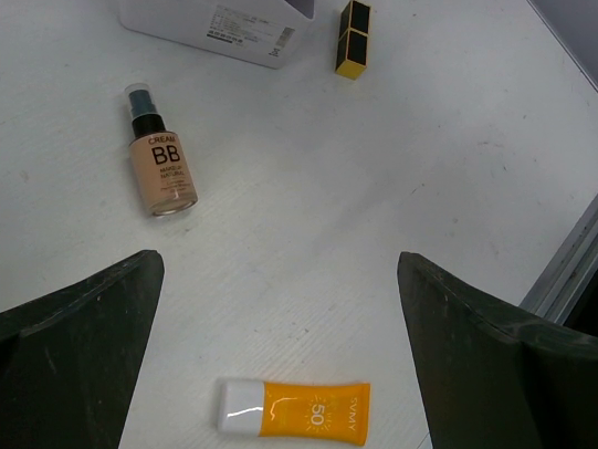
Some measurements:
Prompt: Which way in the frame, right or left, does the beige BB bottle at (160, 165) need to be nudged to align with the gripper?
Response: right

Prompt: With fingertips that can travel 10 cm in a straight line, would the gripper manage to reach the smooth orange tube at (296, 414)?
Response: no

Prompt: For reaching the smooth orange tube at (296, 414), does the beige BB bottle at (160, 165) go up or down in the picture?
Response: down

